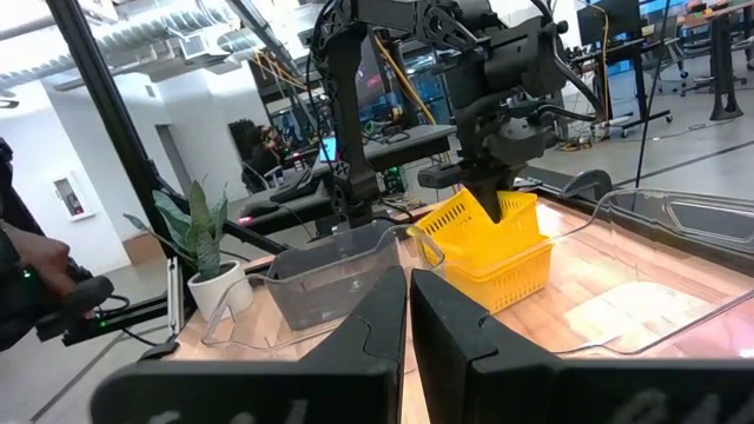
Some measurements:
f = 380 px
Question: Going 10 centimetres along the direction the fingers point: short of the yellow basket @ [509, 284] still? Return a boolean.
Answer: true

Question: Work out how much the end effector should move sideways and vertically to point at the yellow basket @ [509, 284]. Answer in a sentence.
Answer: Adjust 14.3 centimetres to the right and 17.4 centimetres down.

